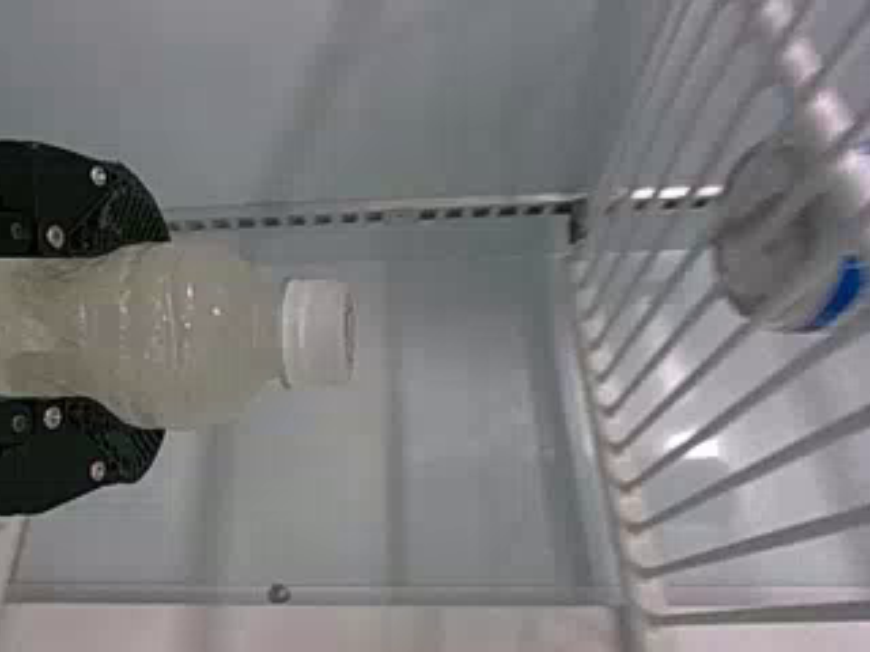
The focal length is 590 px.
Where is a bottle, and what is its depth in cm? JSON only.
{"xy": [153, 330], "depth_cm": 14.2}
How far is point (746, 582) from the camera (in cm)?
26.5
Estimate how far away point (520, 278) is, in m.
0.331
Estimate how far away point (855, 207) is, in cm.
12.0
